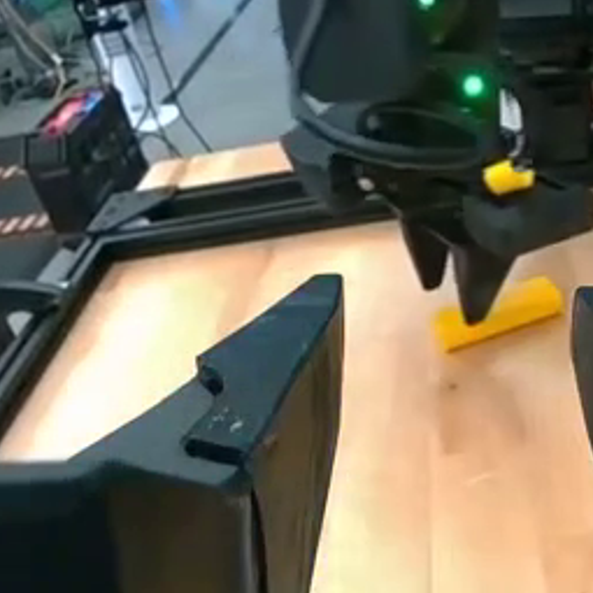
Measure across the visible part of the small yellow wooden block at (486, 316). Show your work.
Actual size ≈ 7.5 cm
Opposite edges: (435, 334), (558, 293)
Apparent size = √((558 − 435)² + (334 − 293)²) = 130 px
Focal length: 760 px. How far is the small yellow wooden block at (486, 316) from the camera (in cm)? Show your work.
Distance from the camera = focal length × actual size / apparent size = 760 × 7.5 / 130 = 43.8 cm
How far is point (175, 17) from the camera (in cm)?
433.3
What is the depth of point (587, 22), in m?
0.487
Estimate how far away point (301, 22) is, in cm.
29.3
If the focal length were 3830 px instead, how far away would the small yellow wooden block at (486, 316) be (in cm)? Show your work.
Distance from the camera = focal length × actual size / apparent size = 3830 × 7.5 / 130 = 221.0 cm
